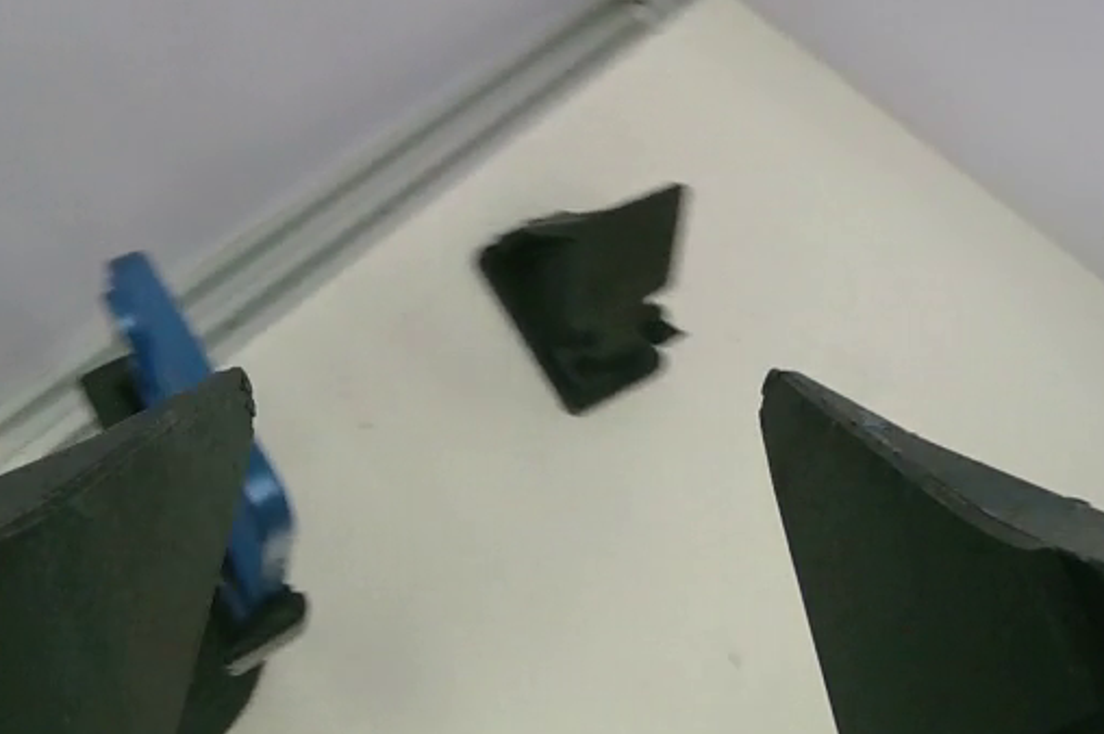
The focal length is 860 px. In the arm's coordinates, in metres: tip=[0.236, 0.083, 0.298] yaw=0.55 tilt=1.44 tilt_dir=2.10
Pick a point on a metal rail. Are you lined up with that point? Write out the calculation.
Metal rail: pixel (403, 170)
Going straight down, the gripper lands at: (370, 651)
Error right in the image ~ -0.005 m, ignoring height (the point only appears right of the landing spot because of the viewpoint)
Error up in the image ~ 0.295 m
Image right, in the arm's axes = (cos(yaw), sin(yaw)) = (cos(0.55), sin(0.55)) = (0.853, 0.523)
Image up, in the arm's axes = (-sin(yaw), cos(yaw)) = (-0.523, 0.853)
Move = error right * image right + error up * image up = -0.005 * (0.853, 0.523) + 0.295 * (-0.523, 0.853) = (-0.159, 0.249) m
Goal = tip + move = (0.236, 0.083) + (-0.159, 0.249) = (0.077, 0.332) m
Length of the move = sqrt((-0.159)**2 + 0.249**2) = 0.295 m
Lined up (within 0.02 m)? 0.295 >= 0.02, so no
